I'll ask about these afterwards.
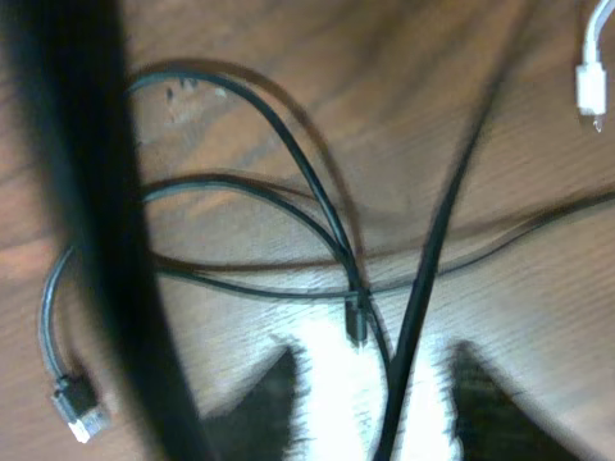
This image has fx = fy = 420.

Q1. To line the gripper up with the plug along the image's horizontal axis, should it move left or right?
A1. left

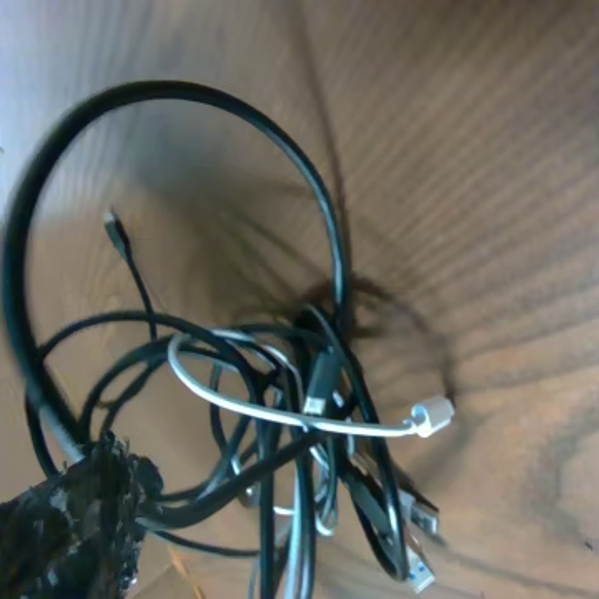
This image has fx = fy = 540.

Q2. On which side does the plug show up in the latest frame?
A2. right

